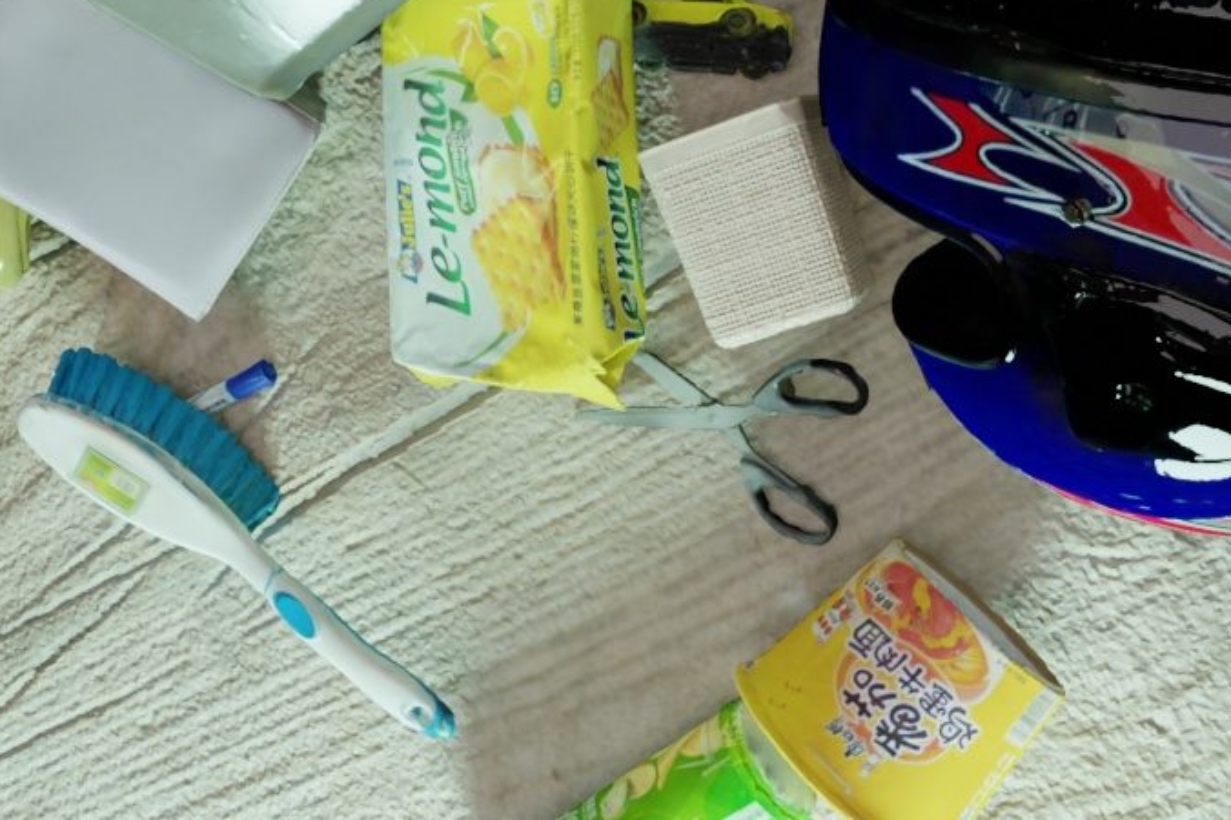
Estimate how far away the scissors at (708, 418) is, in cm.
90.6
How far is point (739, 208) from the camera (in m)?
0.830
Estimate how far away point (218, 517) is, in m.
0.939
